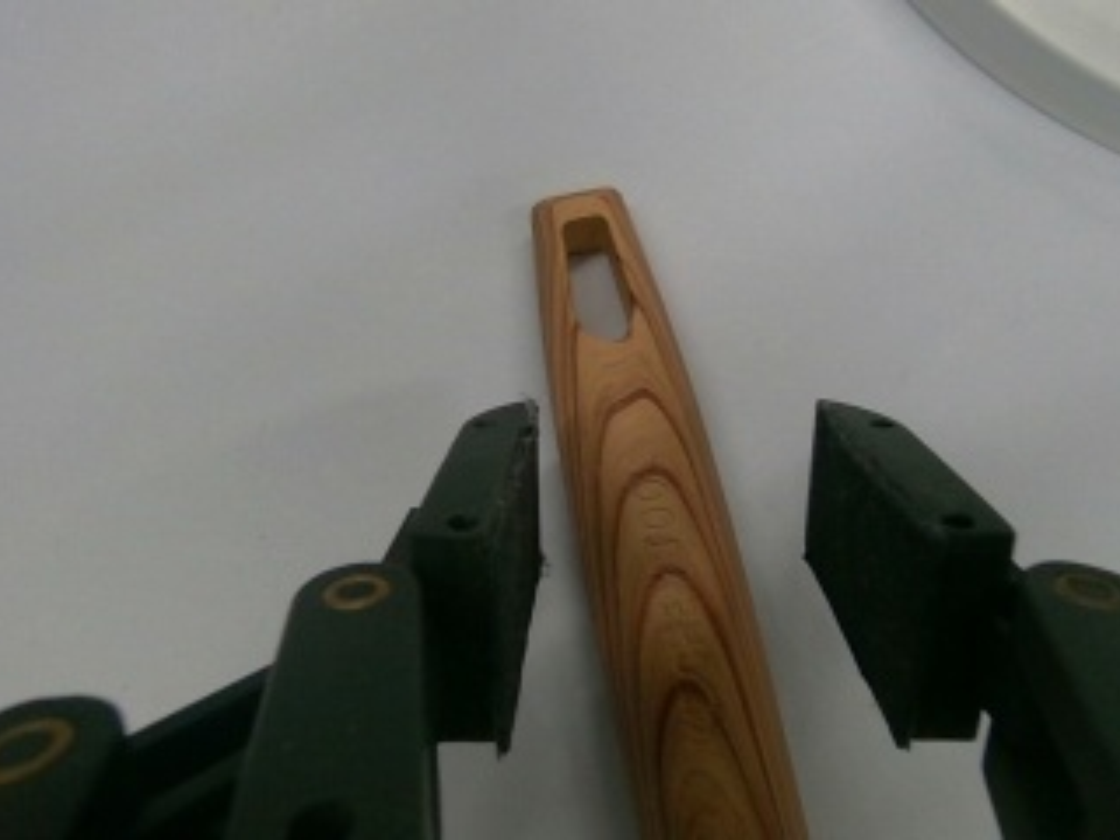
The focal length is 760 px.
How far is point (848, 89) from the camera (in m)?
0.139
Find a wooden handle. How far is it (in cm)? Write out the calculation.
Location: (663, 568)
Opposite edges: (577, 542), (723, 507)
Apparent size = √((723 - 577)² + (542 - 507)²) = 150 px
Actual size ≈ 2.2 cm
Depth = focal length × actual size / apparent size = 760 × 2.2 / 150 = 11.1 cm
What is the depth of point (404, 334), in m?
0.130
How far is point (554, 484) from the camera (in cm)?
11.4
